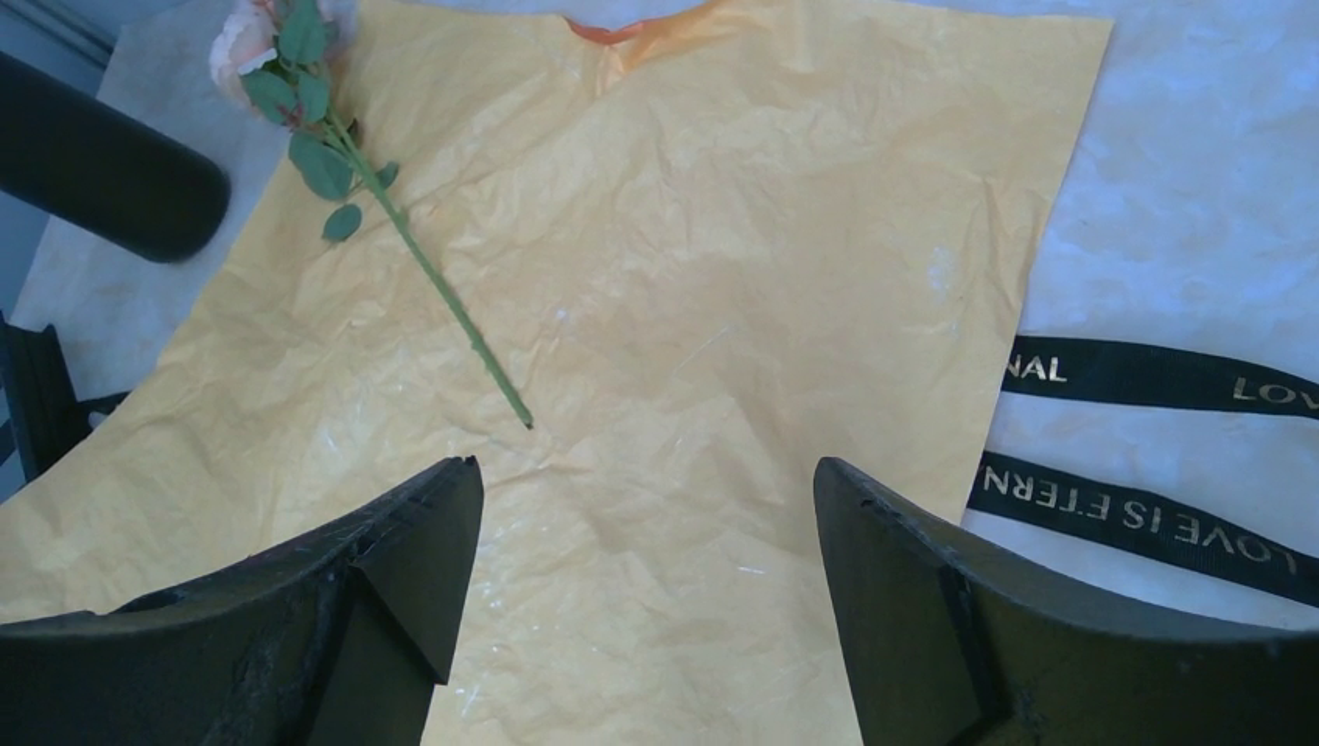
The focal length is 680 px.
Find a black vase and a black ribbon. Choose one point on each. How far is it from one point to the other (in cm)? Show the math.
Black vase: pixel (94, 167), depth ≈ 46.8 cm
Black ribbon: pixel (1137, 521), depth ≈ 24.6 cm
Offset in the image plane ≈ 60.9 cm
Depth offset = 46.8 − 24.6 = 22.2 cm
Total distance = √(offset in the image plane² + depth offset²) = √(60.9² + 22.2²) = 64.8 cm
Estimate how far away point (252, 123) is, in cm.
56.8
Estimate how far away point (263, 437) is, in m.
0.431
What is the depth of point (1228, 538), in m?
0.233
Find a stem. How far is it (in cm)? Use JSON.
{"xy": [350, 148], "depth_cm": 47.8}
